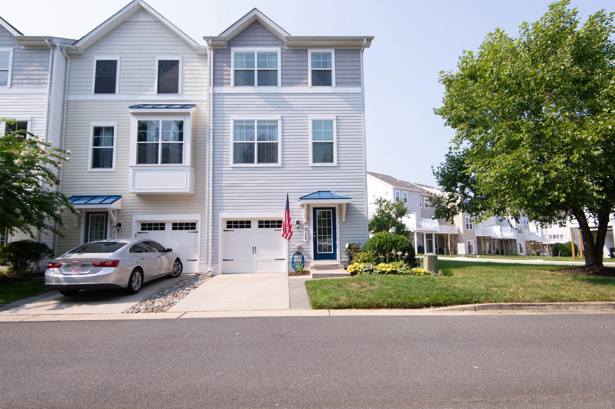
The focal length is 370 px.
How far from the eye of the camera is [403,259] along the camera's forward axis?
44.1ft

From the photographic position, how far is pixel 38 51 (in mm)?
15190

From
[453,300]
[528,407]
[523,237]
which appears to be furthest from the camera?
[523,237]

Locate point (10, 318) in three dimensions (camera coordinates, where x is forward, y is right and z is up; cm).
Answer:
(747, -620, -237)

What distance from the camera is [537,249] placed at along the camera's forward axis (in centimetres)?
6417

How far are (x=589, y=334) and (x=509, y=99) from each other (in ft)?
23.3

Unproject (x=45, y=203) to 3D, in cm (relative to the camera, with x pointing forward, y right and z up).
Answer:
(1080, -784, 2)

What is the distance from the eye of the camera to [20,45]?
15.2m

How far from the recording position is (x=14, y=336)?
597 centimetres

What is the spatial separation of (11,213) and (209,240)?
6263 mm

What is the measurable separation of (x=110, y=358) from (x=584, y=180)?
10.7 meters

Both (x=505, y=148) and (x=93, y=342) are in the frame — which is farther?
(x=505, y=148)

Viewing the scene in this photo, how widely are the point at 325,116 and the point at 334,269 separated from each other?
6275 mm

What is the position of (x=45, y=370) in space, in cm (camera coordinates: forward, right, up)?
(439, -322, -204)

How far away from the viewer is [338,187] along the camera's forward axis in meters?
14.8

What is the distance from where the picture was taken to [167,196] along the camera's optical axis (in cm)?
1467

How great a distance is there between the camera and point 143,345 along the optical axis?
5361 mm

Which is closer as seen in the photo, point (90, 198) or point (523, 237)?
point (90, 198)

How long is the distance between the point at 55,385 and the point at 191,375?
1439 millimetres

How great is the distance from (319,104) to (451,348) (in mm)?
11942

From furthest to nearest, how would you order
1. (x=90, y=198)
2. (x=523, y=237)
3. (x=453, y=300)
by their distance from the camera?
(x=523, y=237)
(x=90, y=198)
(x=453, y=300)

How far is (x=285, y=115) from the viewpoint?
15196mm

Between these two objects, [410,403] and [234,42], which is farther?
[234,42]
